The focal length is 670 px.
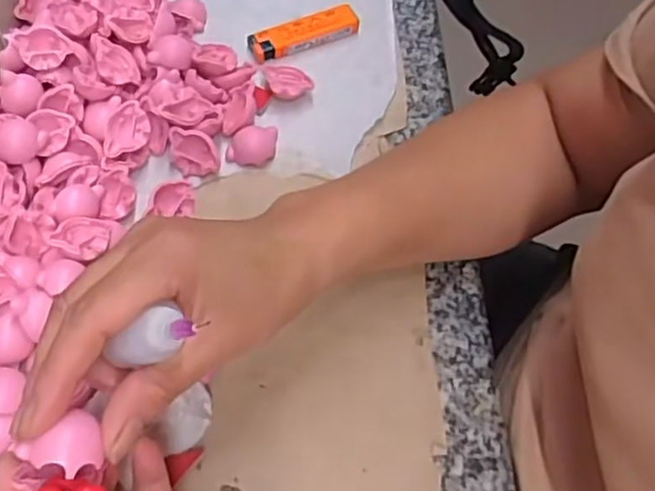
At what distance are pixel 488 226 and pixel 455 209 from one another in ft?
0.09

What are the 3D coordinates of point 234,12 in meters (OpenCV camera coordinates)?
(-0.072, -0.181, 0.490)

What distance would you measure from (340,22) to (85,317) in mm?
317

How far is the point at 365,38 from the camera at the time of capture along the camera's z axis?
484 mm

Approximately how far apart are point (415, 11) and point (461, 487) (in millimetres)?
327

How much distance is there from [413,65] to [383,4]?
63mm

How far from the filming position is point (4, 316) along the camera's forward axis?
1.108 ft

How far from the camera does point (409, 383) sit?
1.261 feet

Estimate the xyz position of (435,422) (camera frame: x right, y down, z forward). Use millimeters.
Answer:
(53, 89, 377)

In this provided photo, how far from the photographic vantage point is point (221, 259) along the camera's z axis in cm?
26.8

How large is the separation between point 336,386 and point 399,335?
0.05 meters

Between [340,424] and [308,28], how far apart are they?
0.27 meters

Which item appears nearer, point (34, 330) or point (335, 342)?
point (34, 330)

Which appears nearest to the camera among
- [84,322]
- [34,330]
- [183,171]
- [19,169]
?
[84,322]

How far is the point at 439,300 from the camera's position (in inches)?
15.98

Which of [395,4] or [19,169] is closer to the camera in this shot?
[19,169]

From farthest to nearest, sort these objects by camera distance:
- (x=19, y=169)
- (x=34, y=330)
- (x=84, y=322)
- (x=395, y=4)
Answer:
(x=395, y=4) > (x=19, y=169) > (x=34, y=330) > (x=84, y=322)

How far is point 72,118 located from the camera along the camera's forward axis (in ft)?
1.28

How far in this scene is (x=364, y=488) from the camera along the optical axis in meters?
0.36

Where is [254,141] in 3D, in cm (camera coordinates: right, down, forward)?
(-4.9, -6.9, 42.9)

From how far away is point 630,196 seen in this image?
288 millimetres

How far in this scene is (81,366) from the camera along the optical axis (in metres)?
0.24
